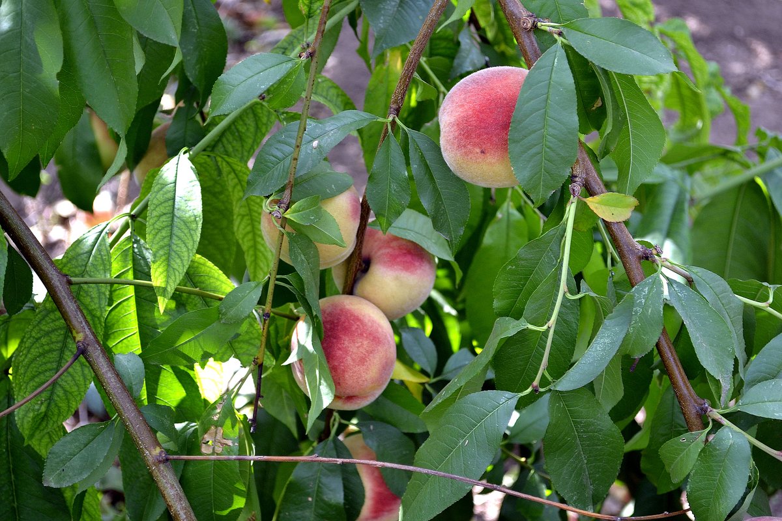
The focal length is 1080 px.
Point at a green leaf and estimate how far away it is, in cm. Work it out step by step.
Location: (59, 340)
Edges: (28, 442), (100, 225)
Size in the image = √((100 - 28)² + (442 - 225)²) = 229 px
Actual size ≈ 14.5 cm
Depth = focal length · actual size / size in the image = 1080 · 14.5 / 229 = 68.4 cm
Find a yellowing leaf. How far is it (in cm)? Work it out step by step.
Location: (612, 206)
Edges: (584, 202), (637, 206)
Size in the image = √((637 - 584)² + (206 - 202)²) = 53 px
Actual size ≈ 2.9 cm
Depth = focal length · actual size / size in the image = 1080 · 2.9 / 53 = 59.1 cm
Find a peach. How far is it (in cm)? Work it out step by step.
Location: (481, 126)
Edges: (474, 183), (489, 68)
Size in the image = √((489 - 474)² + (183 - 68)²) = 116 px
Actual size ≈ 6.8 cm
Depth = focal length · actual size / size in the image = 1080 · 6.8 / 116 = 63.3 cm
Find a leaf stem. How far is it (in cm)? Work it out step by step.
Location: (562, 289)
Edges: (535, 392), (576, 197)
Size in the image = √((576 - 535)² + (392 - 197)²) = 199 px
Actual size ≈ 11.0 cm
Depth = focal length · actual size / size in the image = 1080 · 11.0 / 199 = 59.7 cm
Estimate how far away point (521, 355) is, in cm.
62.3
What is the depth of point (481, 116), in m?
0.625
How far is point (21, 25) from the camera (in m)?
0.590
